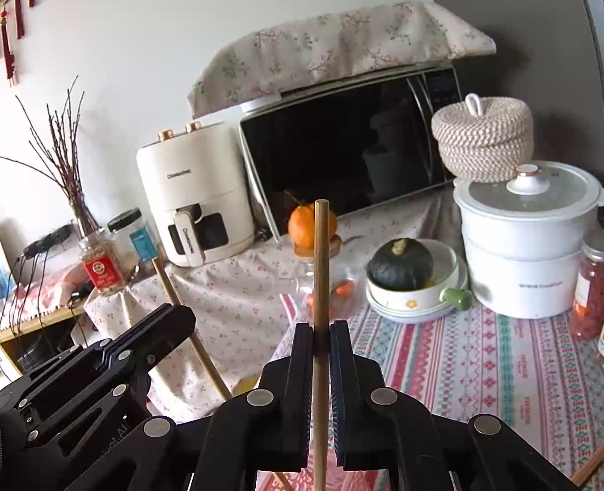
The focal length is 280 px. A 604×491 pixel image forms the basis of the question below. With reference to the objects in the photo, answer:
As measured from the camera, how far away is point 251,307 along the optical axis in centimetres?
76.0

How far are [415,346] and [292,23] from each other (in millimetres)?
598

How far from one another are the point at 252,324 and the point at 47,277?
722 mm

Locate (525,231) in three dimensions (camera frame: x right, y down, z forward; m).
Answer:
(0.277, -0.017, 0.332)

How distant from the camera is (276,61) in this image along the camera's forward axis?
506 mm

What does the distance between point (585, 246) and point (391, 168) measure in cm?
42.7

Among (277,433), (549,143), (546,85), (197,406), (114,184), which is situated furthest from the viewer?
(114,184)

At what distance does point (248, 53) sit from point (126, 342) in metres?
0.53

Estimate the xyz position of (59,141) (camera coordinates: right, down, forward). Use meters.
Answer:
(-0.724, -0.299, 0.719)

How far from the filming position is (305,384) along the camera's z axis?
0.274ft

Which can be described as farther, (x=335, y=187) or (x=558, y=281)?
(x=335, y=187)

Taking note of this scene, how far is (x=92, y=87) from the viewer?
75.6 centimetres

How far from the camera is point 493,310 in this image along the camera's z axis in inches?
17.35

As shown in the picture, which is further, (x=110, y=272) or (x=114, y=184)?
(x=114, y=184)

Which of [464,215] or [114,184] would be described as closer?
[464,215]

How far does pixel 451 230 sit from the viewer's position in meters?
0.75

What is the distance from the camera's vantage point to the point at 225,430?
0.06 m

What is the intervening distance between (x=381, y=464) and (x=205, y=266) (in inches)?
27.42

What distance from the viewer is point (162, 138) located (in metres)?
0.66

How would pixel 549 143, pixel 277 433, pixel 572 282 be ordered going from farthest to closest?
pixel 549 143, pixel 572 282, pixel 277 433

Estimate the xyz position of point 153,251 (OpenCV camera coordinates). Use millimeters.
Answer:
(-361, 16, 725)

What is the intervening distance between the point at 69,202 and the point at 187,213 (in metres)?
0.46

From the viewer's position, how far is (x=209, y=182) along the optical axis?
66.5cm
